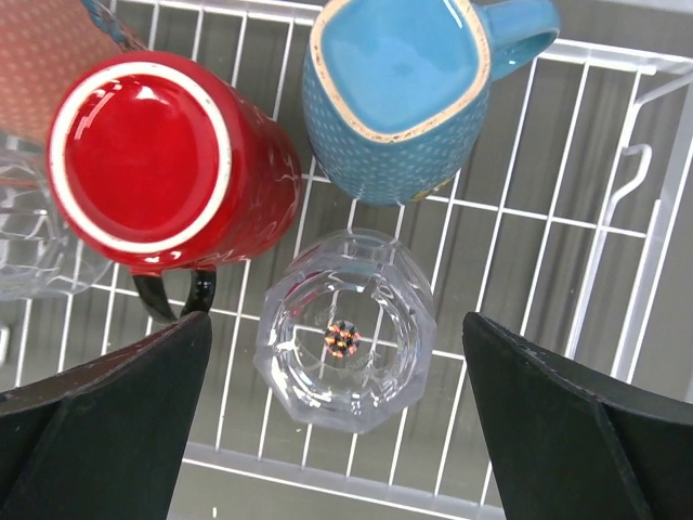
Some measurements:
I need to know: is the surface at (x=654, y=498) nearer the camera than the surface at (x=57, y=368) is?

Yes.

Find the depth of the surface at (x=251, y=429).

About 11.7 inches.

Which is closest to the camera between the surface at (x=146, y=17) and the surface at (x=72, y=244)?

The surface at (x=72, y=244) is nearer.

Tell me: the surface at (x=80, y=490) or the surface at (x=465, y=429), which is nearer the camera?

That would be the surface at (x=80, y=490).

What's the spatial distance between the surface at (x=465, y=429) and the surface at (x=72, y=244)?

About 10.4 inches apart.

What distance separates the surface at (x=251, y=429) from the surface at (x=654, y=498)?

Around 10.8 inches, point to point.

What is the distance between the surface at (x=146, y=17) and the surface at (x=80, y=490), measured point to point?

The distance is about 11.8 inches.

